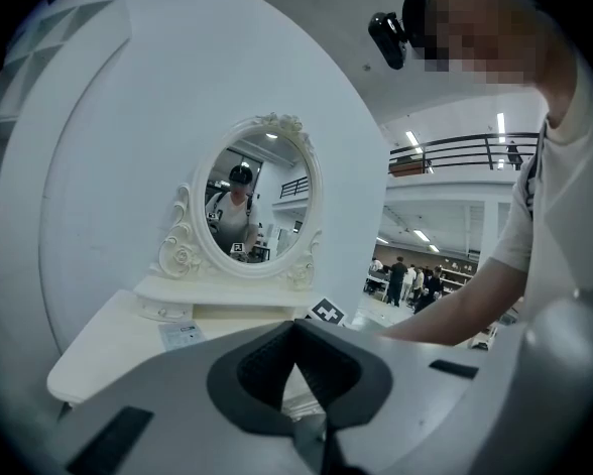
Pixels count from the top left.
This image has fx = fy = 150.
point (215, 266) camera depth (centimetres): 51.1
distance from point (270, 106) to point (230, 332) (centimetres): 91.7
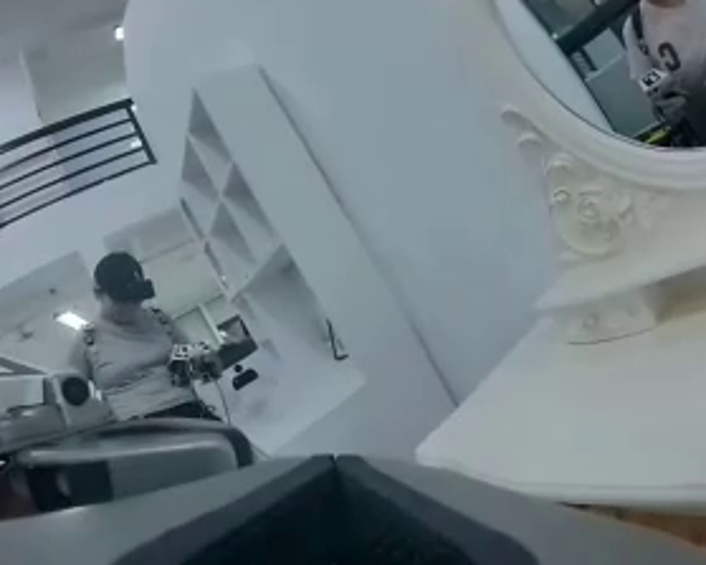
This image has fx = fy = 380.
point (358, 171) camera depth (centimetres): 110.3
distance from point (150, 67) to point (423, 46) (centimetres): 222.8
